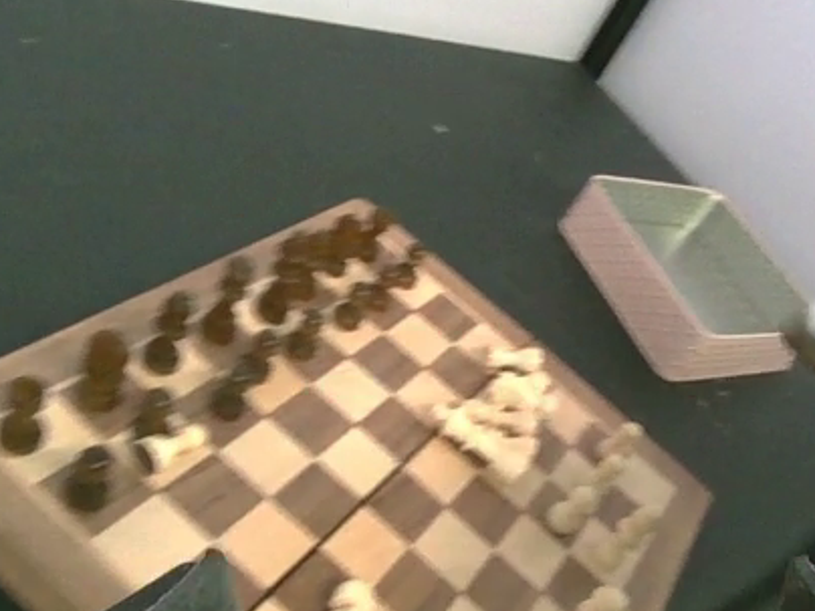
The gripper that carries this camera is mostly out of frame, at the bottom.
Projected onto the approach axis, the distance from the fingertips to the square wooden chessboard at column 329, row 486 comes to 21.2 cm.
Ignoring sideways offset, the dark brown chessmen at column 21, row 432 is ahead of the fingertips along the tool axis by 16.8 cm.
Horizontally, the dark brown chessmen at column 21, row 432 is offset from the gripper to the left.
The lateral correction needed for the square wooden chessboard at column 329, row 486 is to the left.
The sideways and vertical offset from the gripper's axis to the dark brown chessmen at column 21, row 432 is 18.0 cm left and 8.4 cm down.
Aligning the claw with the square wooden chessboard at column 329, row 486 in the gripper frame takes 8.1 cm left and 13.9 cm down.
